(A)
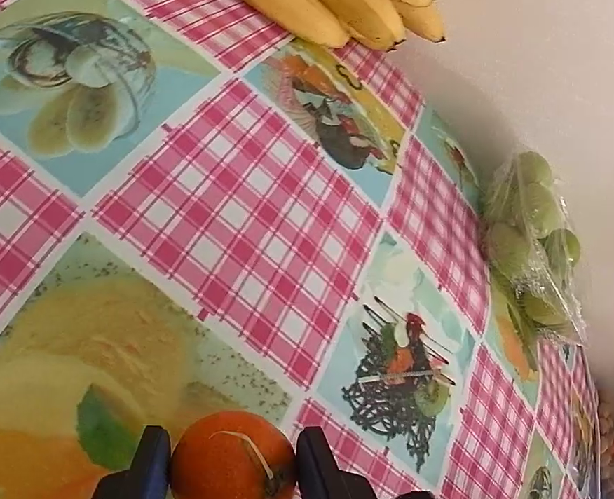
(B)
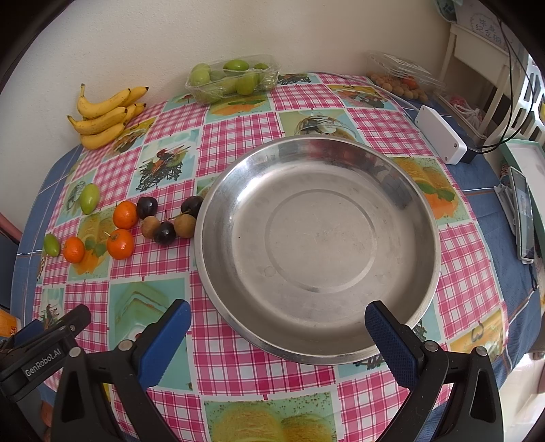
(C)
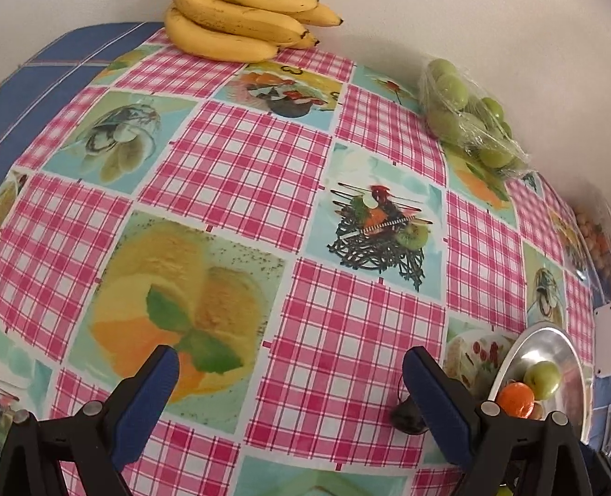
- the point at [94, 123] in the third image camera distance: 20.0 centimetres
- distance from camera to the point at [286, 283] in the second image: 18.8 centimetres
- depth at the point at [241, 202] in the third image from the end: 20.4 centimetres
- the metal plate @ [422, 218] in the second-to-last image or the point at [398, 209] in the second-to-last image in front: the metal plate @ [422, 218] in the second-to-last image
